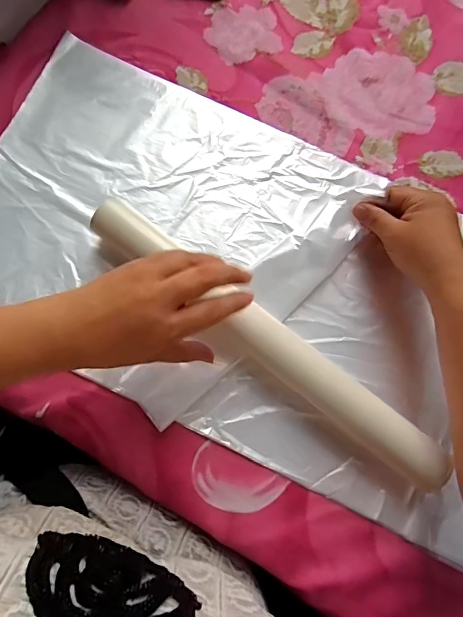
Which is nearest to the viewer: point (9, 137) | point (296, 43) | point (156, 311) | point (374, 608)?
point (156, 311)

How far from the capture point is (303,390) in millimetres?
336

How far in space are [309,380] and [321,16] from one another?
41.0 cm

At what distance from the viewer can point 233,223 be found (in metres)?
0.371

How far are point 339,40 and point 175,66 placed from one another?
0.191 m

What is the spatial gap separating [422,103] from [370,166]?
10.1 centimetres

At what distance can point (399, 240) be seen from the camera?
331 millimetres

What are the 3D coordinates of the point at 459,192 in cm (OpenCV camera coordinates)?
(23.8, -12.2, 39.9)

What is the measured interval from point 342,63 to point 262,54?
0.300 feet

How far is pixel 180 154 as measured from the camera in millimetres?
379

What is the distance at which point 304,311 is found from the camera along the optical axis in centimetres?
36.2

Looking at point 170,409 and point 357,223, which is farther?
point 357,223

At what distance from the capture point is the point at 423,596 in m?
0.330

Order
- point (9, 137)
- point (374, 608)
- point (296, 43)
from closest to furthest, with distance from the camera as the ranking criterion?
point (374, 608) < point (9, 137) < point (296, 43)

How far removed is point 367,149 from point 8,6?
1.314 feet

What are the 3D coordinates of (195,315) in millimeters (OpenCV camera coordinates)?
(-24, 4, 246)

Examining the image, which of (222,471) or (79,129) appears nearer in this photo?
(222,471)

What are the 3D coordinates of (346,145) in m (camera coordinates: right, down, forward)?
(0.122, -0.174, 0.399)

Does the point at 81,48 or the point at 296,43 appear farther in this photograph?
the point at 296,43

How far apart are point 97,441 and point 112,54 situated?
0.392 metres

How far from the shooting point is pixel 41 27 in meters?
0.381

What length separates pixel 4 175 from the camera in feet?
1.165

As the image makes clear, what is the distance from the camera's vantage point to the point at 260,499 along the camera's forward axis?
33.4 cm
